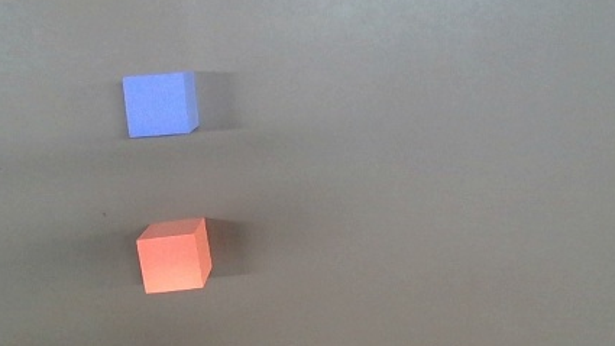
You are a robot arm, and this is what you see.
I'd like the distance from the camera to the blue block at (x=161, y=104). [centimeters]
54.9 cm
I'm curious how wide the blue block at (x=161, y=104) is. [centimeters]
6.8 cm
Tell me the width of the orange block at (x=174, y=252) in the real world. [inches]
2.8 in
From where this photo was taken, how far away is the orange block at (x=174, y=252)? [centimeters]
58.1 cm
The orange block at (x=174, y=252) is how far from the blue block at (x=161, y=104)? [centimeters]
15.3 cm
